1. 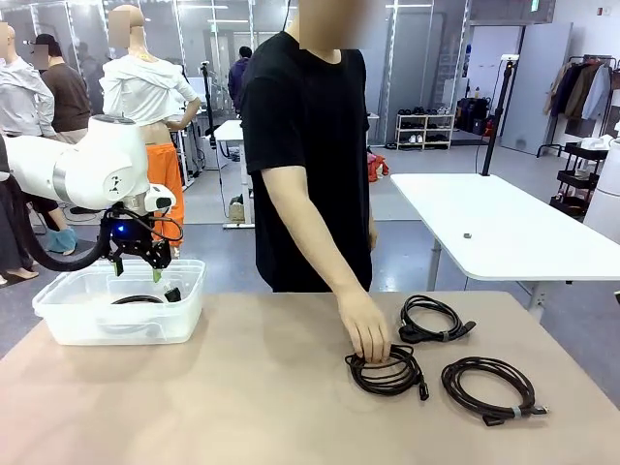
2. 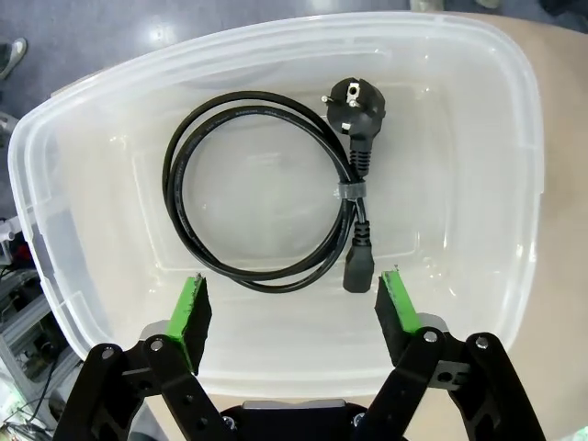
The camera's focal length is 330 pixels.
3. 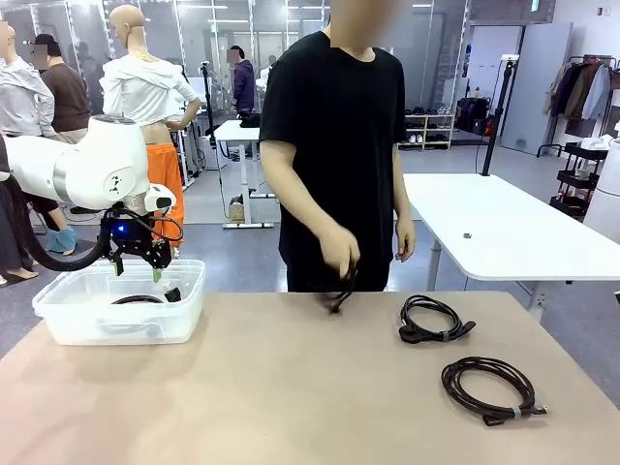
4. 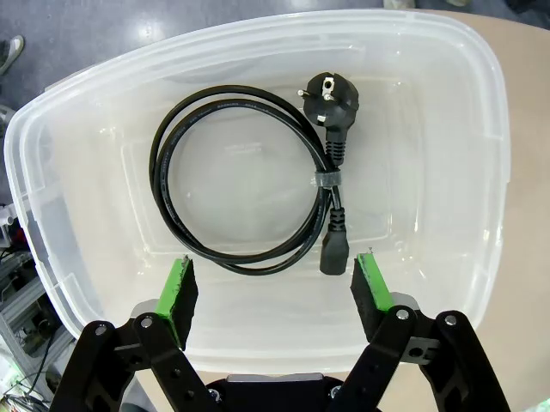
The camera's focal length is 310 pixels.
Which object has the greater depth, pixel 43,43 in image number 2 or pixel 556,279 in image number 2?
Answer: Pixel 43,43 in image number 2.
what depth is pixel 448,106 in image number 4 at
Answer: 17.1 cm.
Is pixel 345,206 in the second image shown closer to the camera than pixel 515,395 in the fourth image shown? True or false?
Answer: True.
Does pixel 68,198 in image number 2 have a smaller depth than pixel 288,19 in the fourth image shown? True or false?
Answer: False.
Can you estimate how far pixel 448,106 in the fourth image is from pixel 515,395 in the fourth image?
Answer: 50.4 cm.
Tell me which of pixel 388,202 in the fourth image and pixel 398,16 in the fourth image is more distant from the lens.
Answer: Pixel 388,202 in the fourth image.
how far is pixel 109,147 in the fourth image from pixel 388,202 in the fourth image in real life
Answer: 26.2 cm.
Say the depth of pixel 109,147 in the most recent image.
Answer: 26.7 cm.
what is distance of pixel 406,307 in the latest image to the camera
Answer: 10.3 cm.
